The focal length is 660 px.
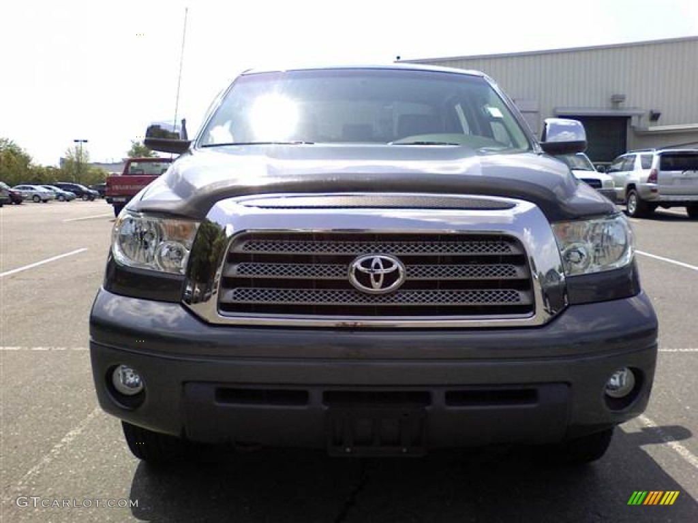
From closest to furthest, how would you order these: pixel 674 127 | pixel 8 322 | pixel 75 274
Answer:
pixel 8 322 < pixel 75 274 < pixel 674 127

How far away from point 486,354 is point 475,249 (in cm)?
36

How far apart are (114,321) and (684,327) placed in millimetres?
5089

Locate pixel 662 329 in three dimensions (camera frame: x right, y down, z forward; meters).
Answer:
(2.71, 0.59, 5.68)

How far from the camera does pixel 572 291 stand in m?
2.31

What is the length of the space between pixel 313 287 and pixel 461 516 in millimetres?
1167

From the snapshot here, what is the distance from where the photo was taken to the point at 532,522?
8.55ft

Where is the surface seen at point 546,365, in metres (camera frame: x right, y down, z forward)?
(0.66, 0.35, 2.20)

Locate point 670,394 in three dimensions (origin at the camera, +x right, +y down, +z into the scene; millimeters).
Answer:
(1995, 827, 4078)

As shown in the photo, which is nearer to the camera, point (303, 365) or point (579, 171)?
point (303, 365)

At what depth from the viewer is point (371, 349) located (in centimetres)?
218

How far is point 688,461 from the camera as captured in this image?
3.15 metres

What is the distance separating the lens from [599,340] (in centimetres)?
225

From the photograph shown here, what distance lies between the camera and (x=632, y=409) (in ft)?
7.86

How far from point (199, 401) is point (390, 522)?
3.13ft

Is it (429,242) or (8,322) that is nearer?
(429,242)

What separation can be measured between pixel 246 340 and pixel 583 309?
1171 mm

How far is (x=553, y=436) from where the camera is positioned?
228 centimetres

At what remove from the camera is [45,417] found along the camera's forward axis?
3701 mm

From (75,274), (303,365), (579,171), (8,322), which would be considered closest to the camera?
(303,365)

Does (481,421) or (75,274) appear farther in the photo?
(75,274)

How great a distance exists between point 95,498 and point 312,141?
6.27 feet

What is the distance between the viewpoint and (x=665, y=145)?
31.0 meters
